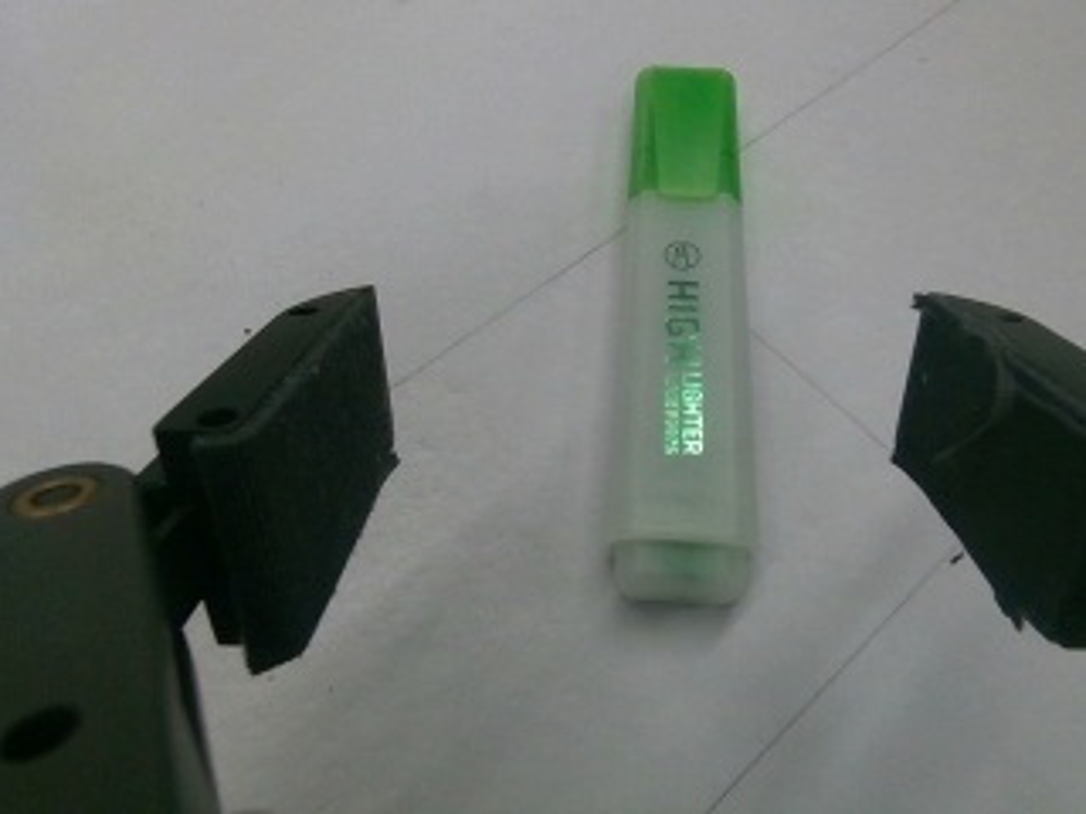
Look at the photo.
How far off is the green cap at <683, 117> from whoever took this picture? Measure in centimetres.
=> 16.2
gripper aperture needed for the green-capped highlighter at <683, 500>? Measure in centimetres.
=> 2.3
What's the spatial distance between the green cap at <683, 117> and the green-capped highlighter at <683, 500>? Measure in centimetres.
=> 8.9
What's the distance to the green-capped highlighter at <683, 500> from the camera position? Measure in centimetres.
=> 12.2
